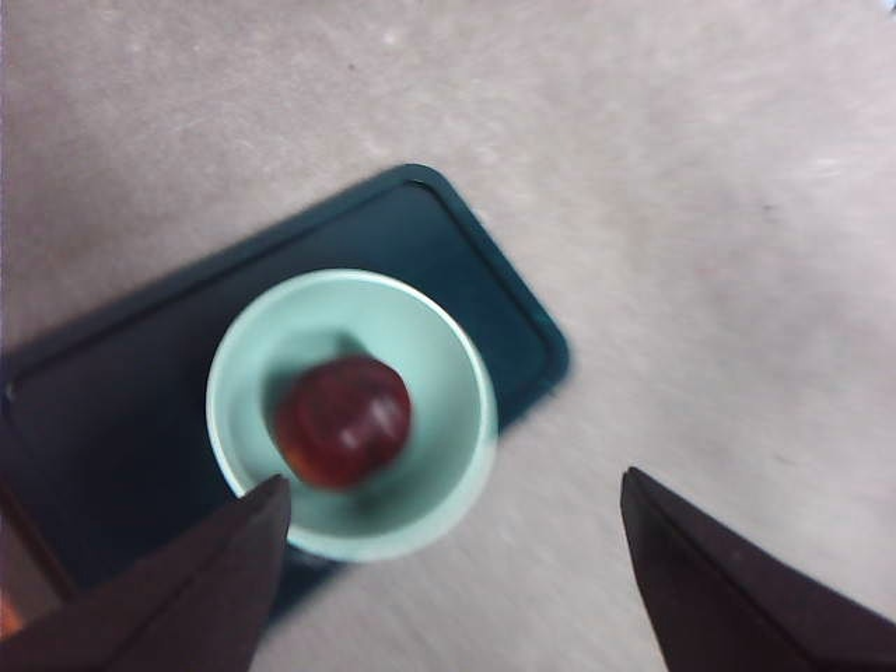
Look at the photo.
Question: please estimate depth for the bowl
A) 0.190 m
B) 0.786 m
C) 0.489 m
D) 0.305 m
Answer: D)

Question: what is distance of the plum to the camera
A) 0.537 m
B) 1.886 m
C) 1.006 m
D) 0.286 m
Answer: D)

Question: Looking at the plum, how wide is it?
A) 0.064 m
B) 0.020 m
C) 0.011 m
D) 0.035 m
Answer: A)

